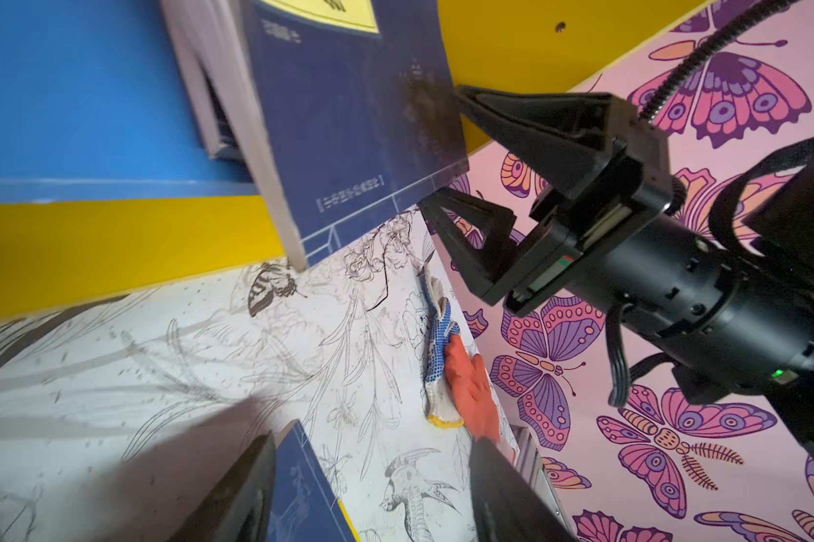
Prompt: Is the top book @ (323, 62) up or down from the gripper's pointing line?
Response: In the tool frame, pointing straight at the top book @ (323, 62) requires the gripper to move up.

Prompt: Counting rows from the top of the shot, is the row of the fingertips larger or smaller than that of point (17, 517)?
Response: The row number is smaller for the fingertips.

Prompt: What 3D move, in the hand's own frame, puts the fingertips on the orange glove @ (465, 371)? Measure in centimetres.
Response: The gripper should go 14cm right, 24cm down and 29cm forward.

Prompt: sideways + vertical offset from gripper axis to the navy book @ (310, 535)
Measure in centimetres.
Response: In gripper coordinates, pointing the fingers straight at the navy book @ (310, 535) calls for a shift of 4cm left and 15cm down.

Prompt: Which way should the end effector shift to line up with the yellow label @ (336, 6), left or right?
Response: The answer is left.

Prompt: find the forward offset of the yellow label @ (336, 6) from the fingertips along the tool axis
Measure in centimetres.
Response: Roughly 11cm.

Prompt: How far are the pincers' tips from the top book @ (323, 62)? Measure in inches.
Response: The top book @ (323, 62) is 5in away.

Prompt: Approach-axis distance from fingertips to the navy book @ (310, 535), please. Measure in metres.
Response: Roughly 0.06m ahead of the tips.

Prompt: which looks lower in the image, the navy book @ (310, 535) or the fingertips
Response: The navy book @ (310, 535) is lower in the image.

